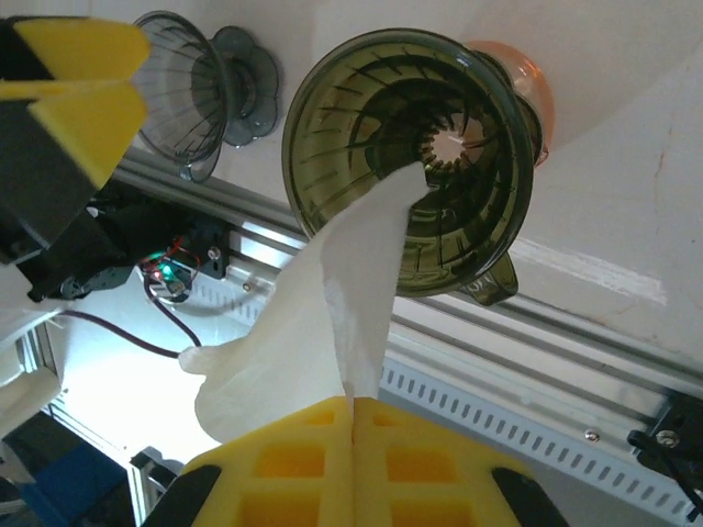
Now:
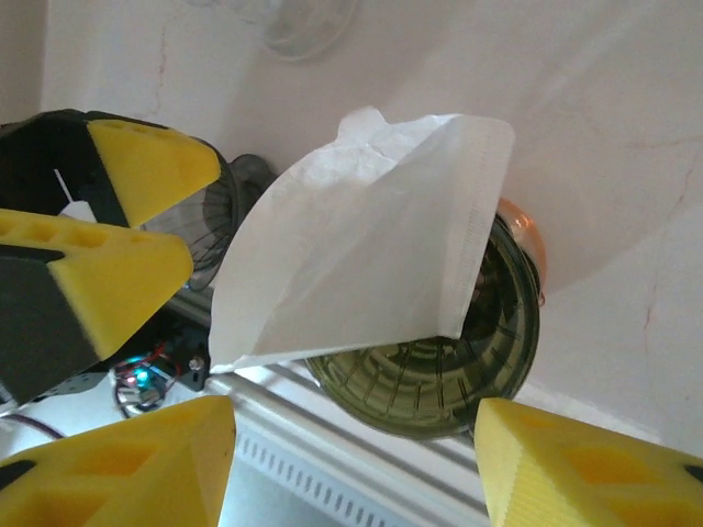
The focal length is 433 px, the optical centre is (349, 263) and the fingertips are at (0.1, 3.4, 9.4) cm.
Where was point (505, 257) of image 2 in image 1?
[499, 106]
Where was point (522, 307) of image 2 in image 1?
[516, 159]
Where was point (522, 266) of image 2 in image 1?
[515, 115]
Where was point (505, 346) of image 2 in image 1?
[500, 200]
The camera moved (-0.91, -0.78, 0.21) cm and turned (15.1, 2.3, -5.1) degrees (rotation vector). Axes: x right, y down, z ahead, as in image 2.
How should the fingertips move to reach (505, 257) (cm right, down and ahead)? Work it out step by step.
Same point in image 1: (499, 106)
Lens distortion: small
Without the rotation = (499, 106) rotated by (-15.1, -2.3, 5.1) degrees = (480, 239)
Shift in x = 480 - 505 = -25 px
Pixels from centre = 480 - 349 = 131 px
Depth = (focal length * move right - pixels from centre * move ahead) / shift = (433 * (-0.91) - 131 * 0.21) / (-25) = (-394.03 - 27.51) / (-25) = -421.54 / (-25) = 16.9 cm
Right of the camera = (x - centre x) * depth / focal length = (505 - 349) * 16.9 / 433 = 6.1 cm
Down from the camera = (y - centre y) * depth / focal length = (257 - 263) * 16.9 / 433 = -0.2 cm
Offset = (right, down, depth) - fingertips = (6.1, -0.2, 16.9) - (0.1, 3.4, 9.4) = (6.0, -3.6, 7.5) cm
Between the fingers? no
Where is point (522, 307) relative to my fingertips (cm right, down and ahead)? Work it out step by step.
Same point in image 1: (516, 159)
Lens distortion: small
Without the rotation = (516, 159) rotated by (-15.1, -2.3, 5.1) degrees = (496, 289)
Shift in x = 496 - 522 = -26 px
Pixels from centre = 496 - 349 = 147 px
Depth = (focal length * move right - pixels from centre * move ahead) / shift = (433 * (-0.91) - 147 * 0.21) / (-26) = (-394.03 - 30.87) / (-26) = -424.9 / (-26) = 16.3 cm
Right of the camera = (x - centre x) * depth / focal length = (522 - 349) * 16.3 / 433 = 6.5 cm
Down from the camera = (y - centre y) * depth / focal length = (307 - 263) * 16.3 / 433 = 1.7 cm
Offset = (right, down, depth) - fingertips = (6.5, 1.7, 16.3) - (0.1, 3.4, 9.4) = (6.4, -1.7, 6.9) cm
Between the fingers? no
